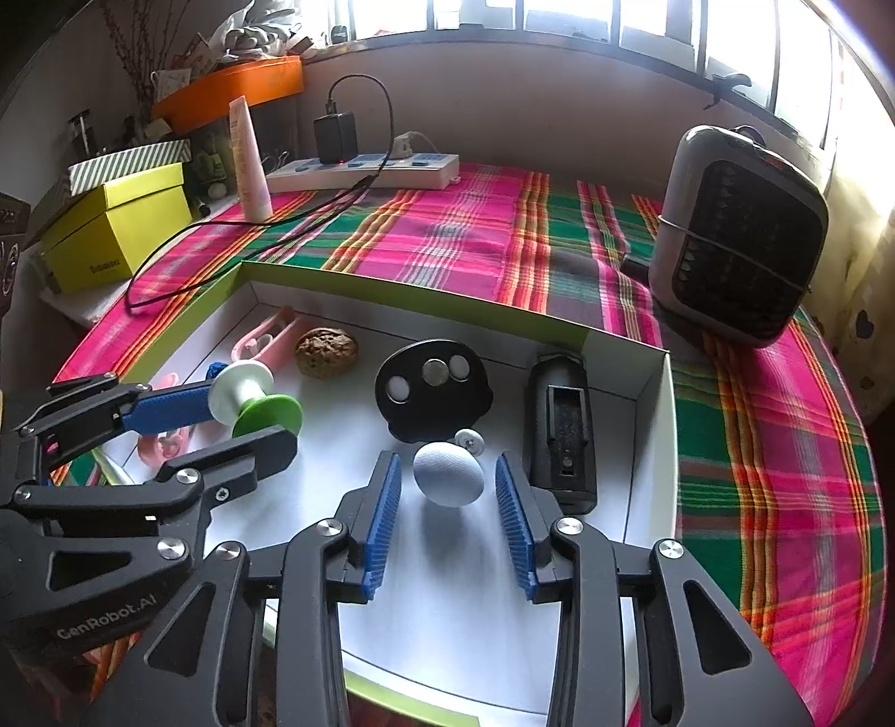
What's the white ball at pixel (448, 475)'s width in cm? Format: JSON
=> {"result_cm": 2.6}
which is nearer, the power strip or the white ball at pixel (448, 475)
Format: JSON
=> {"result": "white ball"}
